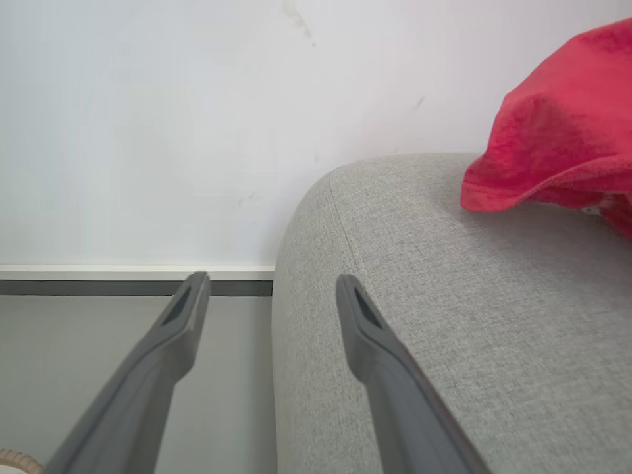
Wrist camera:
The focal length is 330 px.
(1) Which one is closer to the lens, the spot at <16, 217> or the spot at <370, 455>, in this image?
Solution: The spot at <370, 455>
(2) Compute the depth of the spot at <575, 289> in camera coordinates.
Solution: 16.5 centimeters
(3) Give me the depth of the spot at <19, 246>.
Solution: 45.8 centimeters
